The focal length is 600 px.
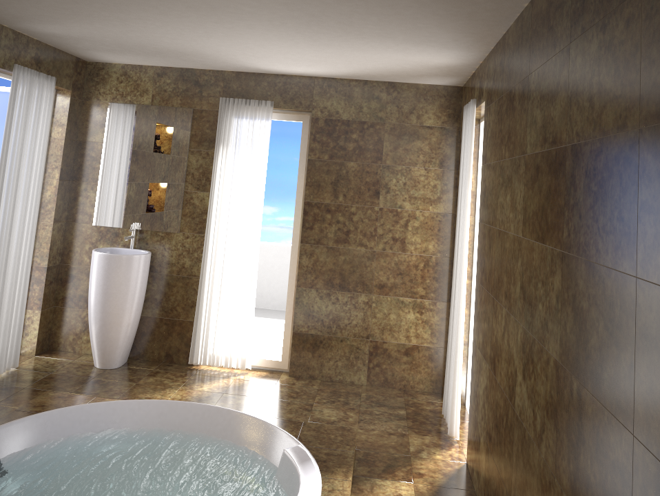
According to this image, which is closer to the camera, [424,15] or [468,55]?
[424,15]

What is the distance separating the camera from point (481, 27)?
10.0 ft

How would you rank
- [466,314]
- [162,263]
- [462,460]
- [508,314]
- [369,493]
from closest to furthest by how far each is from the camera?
[508,314], [369,493], [462,460], [466,314], [162,263]

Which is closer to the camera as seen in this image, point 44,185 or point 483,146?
point 483,146

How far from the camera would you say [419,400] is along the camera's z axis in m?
4.95

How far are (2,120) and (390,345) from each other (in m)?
3.75

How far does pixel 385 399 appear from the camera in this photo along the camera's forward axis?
4904 millimetres

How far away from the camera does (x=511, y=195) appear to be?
9.41 feet

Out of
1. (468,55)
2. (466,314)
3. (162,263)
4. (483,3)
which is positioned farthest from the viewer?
(162,263)

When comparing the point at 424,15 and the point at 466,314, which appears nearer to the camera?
the point at 424,15

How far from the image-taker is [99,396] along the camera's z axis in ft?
14.7

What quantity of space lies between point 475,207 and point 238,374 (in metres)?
2.34

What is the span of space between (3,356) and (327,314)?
2.43 m

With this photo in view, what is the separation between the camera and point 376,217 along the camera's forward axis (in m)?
5.05

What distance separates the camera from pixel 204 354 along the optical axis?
5.22 metres

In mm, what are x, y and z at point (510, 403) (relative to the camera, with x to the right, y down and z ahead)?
(783, 650, 2789)

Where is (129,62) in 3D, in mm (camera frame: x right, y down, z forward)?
(-1763, -1598, 5024)

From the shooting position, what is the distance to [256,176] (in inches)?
200

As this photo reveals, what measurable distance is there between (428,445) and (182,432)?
5.01ft

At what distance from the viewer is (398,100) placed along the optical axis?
4.94 meters

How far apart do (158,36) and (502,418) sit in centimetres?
309

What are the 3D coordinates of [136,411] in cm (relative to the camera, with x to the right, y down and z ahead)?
(-115, 94, 385)

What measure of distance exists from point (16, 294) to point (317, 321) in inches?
91.7
